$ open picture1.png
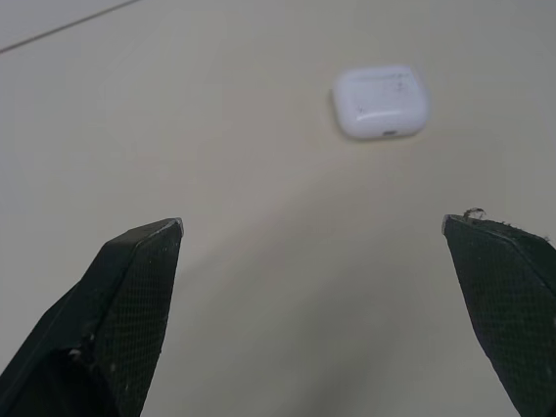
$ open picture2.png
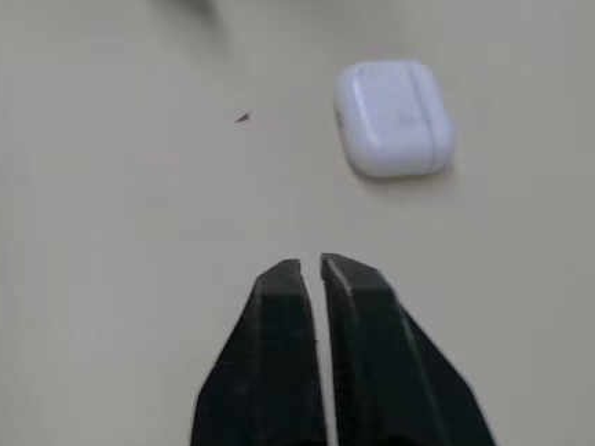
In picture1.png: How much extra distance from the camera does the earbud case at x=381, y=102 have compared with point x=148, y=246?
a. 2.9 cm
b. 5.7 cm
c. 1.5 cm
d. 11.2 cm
d
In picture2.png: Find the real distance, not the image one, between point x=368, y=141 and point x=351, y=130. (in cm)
0.9 cm
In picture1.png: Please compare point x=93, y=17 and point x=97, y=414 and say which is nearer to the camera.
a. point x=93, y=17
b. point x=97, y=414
b
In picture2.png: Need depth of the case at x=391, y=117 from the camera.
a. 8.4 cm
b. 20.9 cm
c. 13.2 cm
b
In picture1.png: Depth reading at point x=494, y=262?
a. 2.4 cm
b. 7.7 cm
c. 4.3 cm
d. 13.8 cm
b
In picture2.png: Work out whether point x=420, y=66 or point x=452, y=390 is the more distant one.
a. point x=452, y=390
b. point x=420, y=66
b
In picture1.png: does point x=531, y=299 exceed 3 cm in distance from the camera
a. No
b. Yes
b
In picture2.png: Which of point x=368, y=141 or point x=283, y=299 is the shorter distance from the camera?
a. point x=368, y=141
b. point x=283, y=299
b
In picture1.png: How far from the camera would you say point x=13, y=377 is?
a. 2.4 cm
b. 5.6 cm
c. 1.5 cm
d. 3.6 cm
b
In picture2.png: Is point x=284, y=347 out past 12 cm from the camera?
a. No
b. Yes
a
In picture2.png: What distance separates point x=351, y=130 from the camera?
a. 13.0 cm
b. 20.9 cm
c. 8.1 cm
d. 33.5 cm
b
